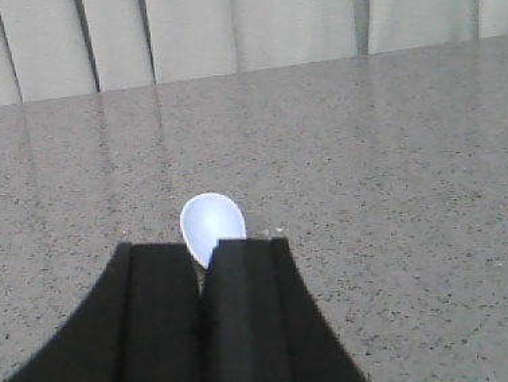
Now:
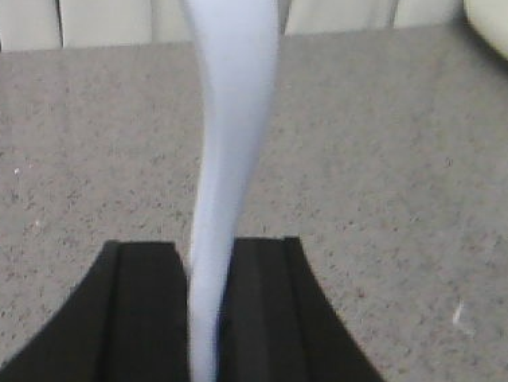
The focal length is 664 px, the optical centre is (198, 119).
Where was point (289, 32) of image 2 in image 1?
[372, 52]
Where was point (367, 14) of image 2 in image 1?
[449, 29]
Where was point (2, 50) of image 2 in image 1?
[101, 90]
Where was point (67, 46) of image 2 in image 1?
[160, 81]
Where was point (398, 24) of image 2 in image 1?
[484, 35]
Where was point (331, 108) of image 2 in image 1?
[423, 94]
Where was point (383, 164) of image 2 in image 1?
[486, 121]
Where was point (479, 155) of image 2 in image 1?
out of view
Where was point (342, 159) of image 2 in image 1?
[440, 122]
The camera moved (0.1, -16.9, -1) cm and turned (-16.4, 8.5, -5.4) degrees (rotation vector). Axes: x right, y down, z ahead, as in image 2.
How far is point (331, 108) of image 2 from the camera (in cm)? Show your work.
In image 1: (423, 94)
Lens distortion: small
With the camera's turn undone = (423, 94) rotated by (16.4, -8.5, 5.4) degrees = (336, -81)
Disparity in y = -81 - 108 = -189 px
Pixels from centre = -81 - 119 = -200 px
Depth = (focal length * move down - pixels from centre * move ahead) / disparity = (664 * (-16.9) - (-200) * (-1)) / (-189) = (-11221.6 - 200) / (-189) = -11421.6 / (-189) = 60.4 cm
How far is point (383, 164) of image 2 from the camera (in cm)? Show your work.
In image 1: (486, 121)
Lens distortion: small
With the camera's turn undone = (486, 121) rotated by (16.4, -8.5, 5.4) degrees = (390, -47)
Disparity in y = -47 - 164 = -211 px
Pixels from centre = -47 - 119 = -166 px
Depth = (focal length * move down - pixels from centre * move ahead) / disparity = (664 * (-16.9) - (-166) * (-1)) / (-211) = (-11221.6 - 166) / (-211) = -11387.6 / (-211) = 54.0 cm
